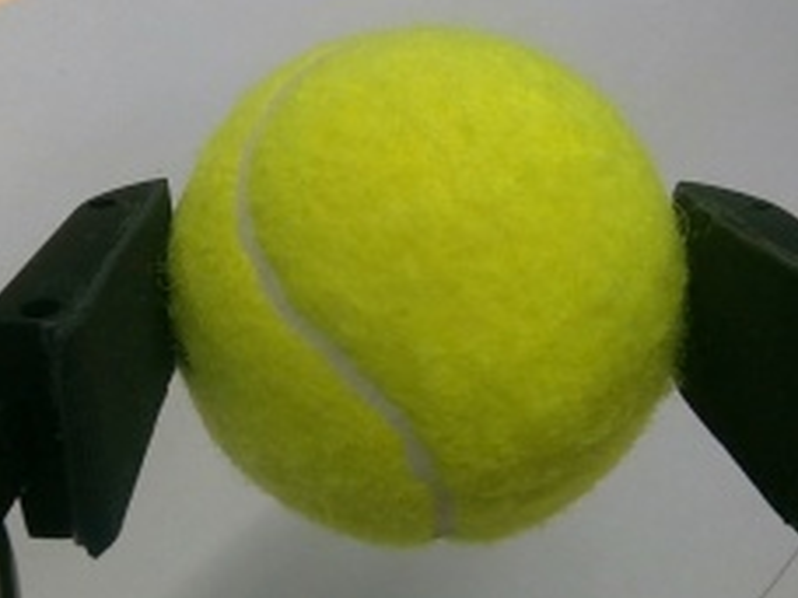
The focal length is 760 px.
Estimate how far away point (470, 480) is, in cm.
8.8
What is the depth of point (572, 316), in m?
0.086
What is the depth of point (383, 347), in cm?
8.4
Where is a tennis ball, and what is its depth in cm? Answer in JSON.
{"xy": [428, 260], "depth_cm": 8.3}
